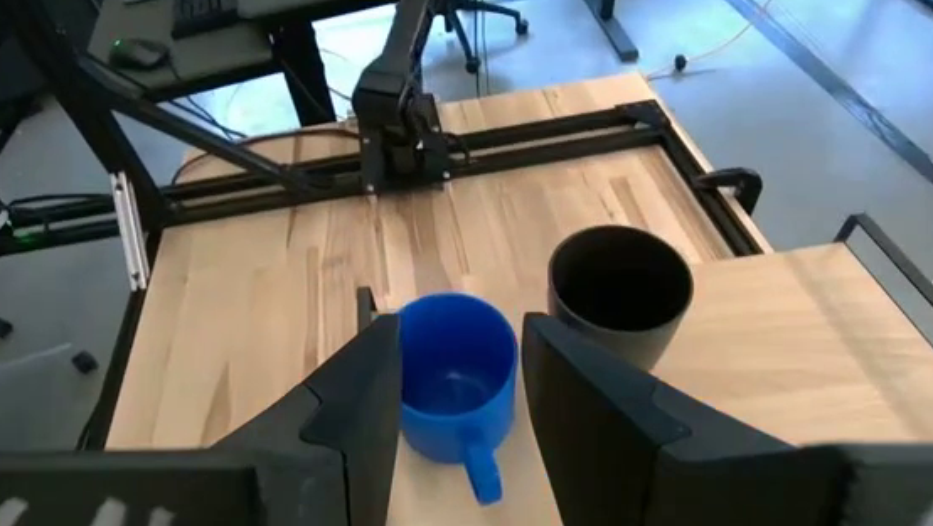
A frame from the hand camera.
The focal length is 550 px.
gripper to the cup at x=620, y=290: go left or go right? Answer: right
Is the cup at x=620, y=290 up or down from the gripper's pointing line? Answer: down
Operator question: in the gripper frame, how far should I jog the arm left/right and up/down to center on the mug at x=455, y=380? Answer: right: 2 centimetres / down: 18 centimetres
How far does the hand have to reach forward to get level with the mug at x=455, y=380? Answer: 24 centimetres
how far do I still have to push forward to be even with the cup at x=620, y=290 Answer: 21 centimetres
